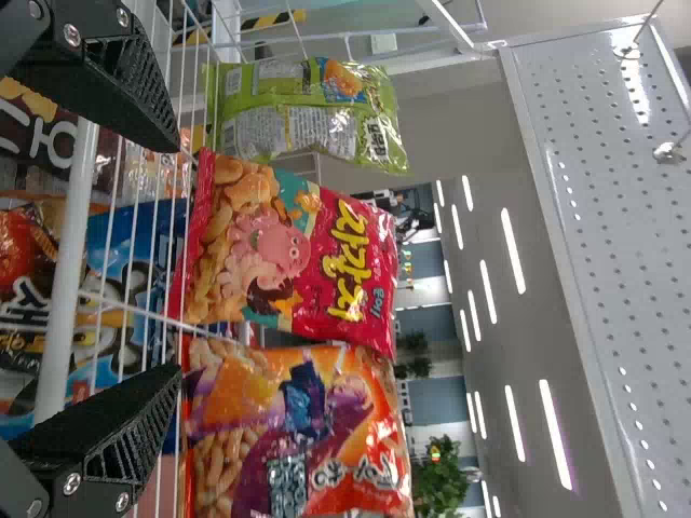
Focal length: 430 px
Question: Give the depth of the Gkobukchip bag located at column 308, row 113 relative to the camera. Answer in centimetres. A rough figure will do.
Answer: About 45 centimeters from the camera.

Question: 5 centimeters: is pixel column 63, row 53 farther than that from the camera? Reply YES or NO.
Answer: YES

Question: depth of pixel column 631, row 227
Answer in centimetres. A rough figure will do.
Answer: It's 44 centimeters away.

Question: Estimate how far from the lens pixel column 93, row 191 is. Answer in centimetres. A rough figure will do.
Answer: 46 centimeters.

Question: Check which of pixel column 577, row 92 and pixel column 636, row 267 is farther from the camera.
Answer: I'd go with pixel column 577, row 92.

